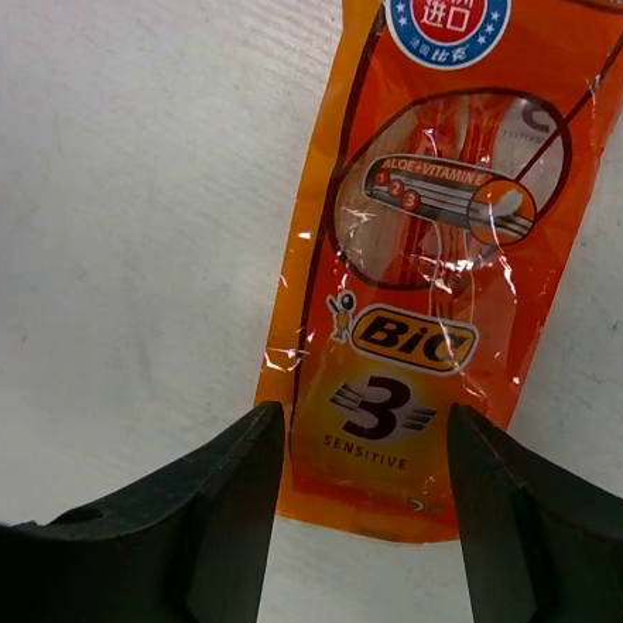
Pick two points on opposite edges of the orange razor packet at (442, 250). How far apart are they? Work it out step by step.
True size ~ 6.9 cm
Edges: (294, 215), (558, 278)
Apparent size = sqrt((558 - 294)**2 + (278 - 215)**2) = 271 px
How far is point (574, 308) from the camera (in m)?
0.151
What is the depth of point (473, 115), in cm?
12.5
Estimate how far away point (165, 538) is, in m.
0.067
